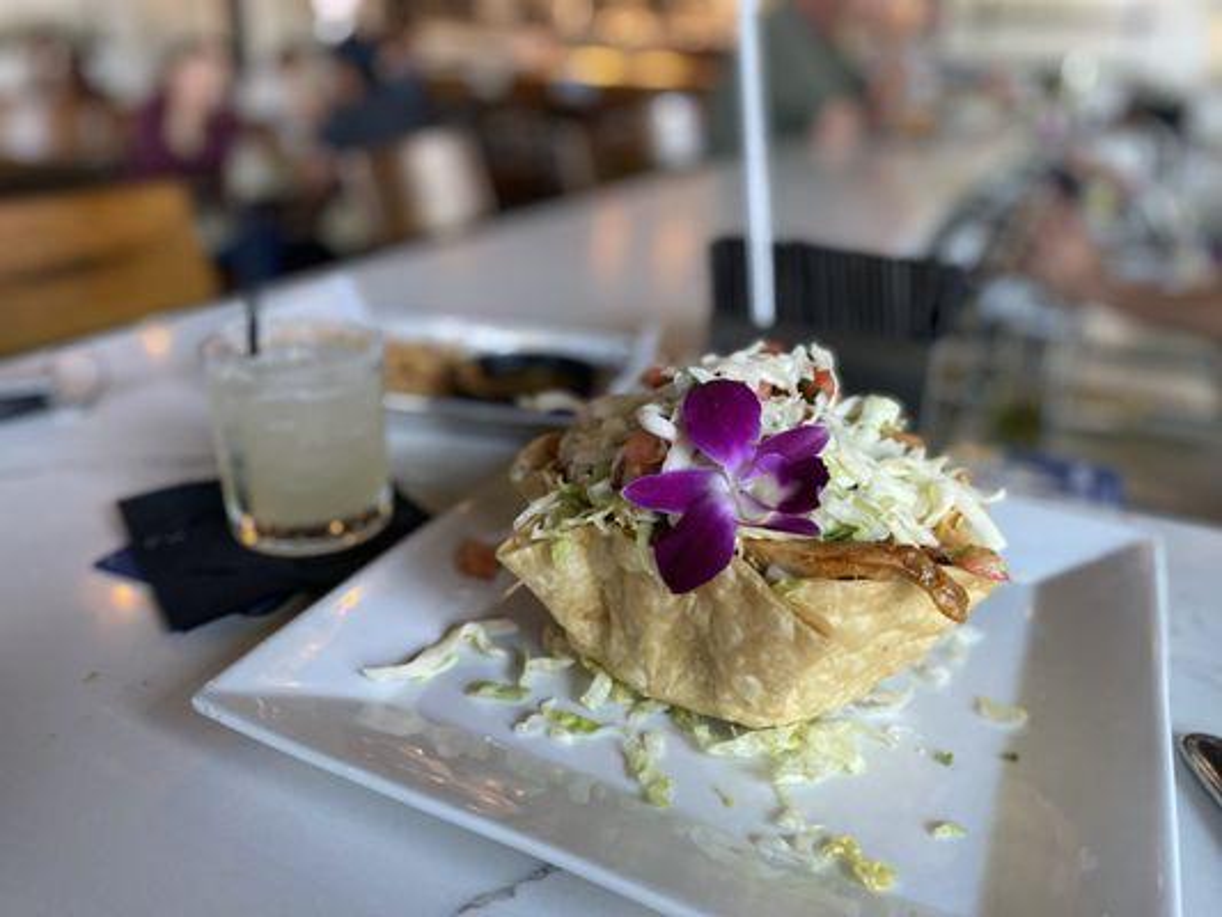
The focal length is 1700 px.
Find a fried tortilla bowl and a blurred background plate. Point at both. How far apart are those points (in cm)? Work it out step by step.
Fried tortilla bowl: at (741, 617), depth ≈ 58.8 cm
Blurred background plate: at (507, 349), depth ≈ 100.1 cm
Offset across the image ≈ 16.0 cm
Depth offset = 100.1 − 58.8 = 41.3 cm
Distance = √(offset across the image² + depth offset²) = √(16.0² + 41.3²) = 44.3 cm
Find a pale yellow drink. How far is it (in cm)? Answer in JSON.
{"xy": [301, 439], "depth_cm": 73.3}
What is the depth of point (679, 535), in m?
0.583
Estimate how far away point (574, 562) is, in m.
0.613
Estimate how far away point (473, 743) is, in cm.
59.8
